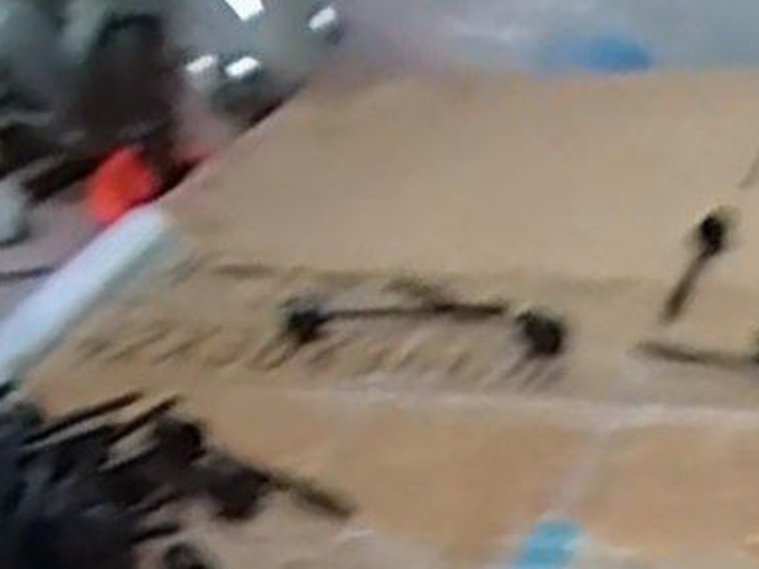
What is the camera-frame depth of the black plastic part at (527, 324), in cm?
55.4
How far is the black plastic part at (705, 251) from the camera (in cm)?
58.9
